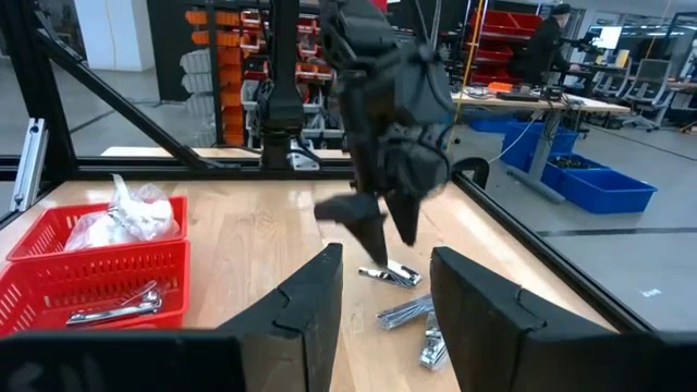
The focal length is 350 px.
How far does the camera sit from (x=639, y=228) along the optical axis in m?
2.435

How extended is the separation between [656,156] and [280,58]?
509.4cm

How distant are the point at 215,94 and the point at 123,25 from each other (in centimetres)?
291.9

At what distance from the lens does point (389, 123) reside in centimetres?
35.0

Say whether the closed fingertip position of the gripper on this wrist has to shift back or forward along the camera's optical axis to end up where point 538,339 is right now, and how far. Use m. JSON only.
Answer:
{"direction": "back", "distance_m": 0.054}

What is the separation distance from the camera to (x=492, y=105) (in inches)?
89.07

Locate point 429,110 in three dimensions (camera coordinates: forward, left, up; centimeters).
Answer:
(32.0, -7.1, 7.9)

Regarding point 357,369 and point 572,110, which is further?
point 572,110

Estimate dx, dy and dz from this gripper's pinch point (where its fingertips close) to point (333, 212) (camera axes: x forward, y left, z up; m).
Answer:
(0.246, 0.027, 0.004)

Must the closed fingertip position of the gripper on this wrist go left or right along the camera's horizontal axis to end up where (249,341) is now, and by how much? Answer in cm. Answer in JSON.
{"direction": "left", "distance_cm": 2.1}

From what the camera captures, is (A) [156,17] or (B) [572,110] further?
(A) [156,17]

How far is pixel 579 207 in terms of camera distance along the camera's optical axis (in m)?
2.649

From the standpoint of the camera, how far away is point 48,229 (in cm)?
38.4

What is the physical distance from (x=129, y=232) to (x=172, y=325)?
14.0 centimetres

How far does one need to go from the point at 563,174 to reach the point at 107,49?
5355mm

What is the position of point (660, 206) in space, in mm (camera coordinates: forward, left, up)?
(2799, -2472, -65)

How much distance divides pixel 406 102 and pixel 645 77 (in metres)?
6.214

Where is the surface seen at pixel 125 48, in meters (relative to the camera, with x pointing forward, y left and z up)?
(4.486, 2.873, 1.914)

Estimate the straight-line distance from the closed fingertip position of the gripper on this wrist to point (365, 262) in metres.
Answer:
0.357

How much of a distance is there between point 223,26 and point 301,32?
0.685 meters

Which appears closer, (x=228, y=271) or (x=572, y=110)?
(x=228, y=271)

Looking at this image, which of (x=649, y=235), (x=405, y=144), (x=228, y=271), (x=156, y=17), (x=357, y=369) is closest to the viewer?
(x=357, y=369)

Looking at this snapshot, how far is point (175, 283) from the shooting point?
1.253 ft

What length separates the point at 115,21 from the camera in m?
4.343

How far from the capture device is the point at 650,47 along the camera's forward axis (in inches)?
183.36

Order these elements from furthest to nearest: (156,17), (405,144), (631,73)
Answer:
(631,73) > (156,17) > (405,144)

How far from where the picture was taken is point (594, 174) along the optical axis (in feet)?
9.124
